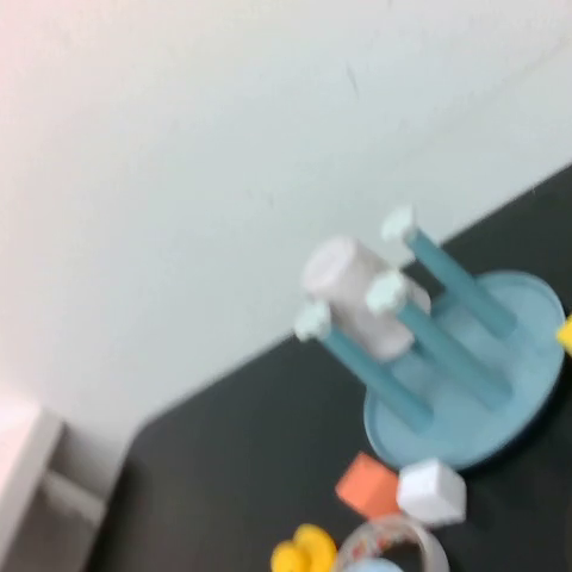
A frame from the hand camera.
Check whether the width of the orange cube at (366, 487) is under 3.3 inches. Yep.
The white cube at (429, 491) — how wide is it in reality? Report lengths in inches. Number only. 1.5
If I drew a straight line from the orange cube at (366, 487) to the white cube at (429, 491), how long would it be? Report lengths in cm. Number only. 5.3
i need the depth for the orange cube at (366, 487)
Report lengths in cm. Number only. 43.2
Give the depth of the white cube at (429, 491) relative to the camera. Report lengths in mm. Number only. 391
